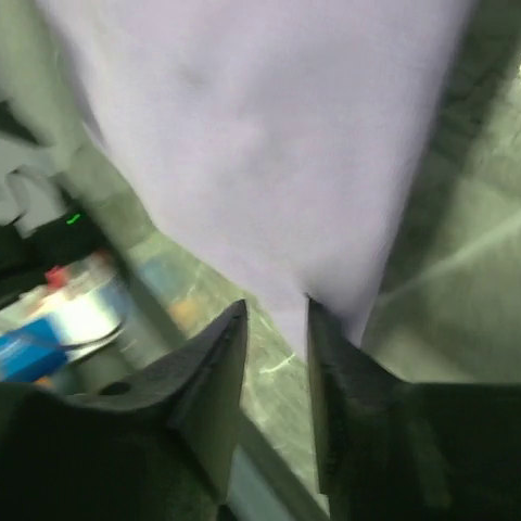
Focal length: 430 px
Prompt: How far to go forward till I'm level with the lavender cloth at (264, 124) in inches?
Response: 1.5

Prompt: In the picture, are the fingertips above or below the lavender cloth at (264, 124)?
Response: below

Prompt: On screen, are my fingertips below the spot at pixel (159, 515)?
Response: no

